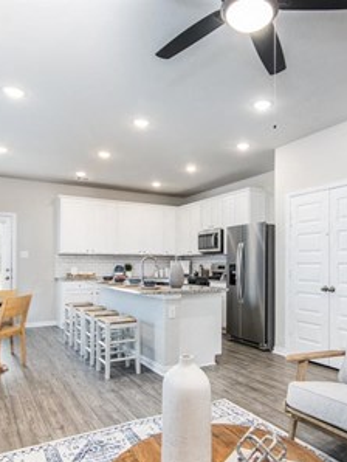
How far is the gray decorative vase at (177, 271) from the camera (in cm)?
427.3
